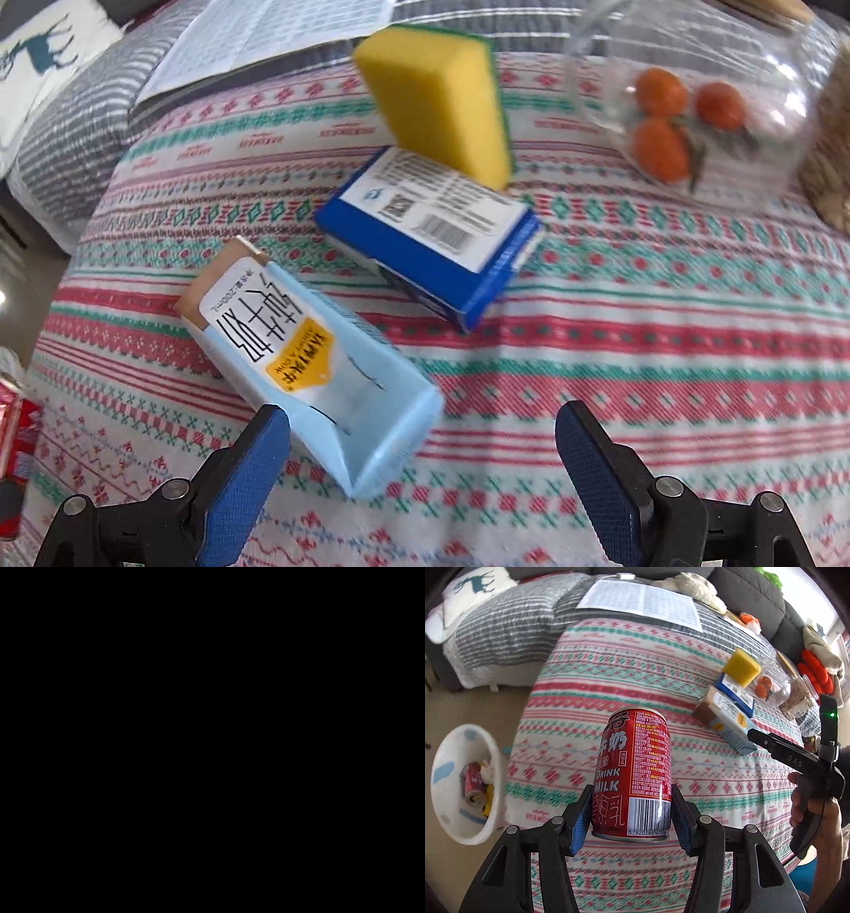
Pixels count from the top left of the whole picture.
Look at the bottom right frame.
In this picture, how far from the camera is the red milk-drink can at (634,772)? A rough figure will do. ~0.08 m
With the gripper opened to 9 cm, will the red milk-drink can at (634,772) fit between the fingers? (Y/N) Y
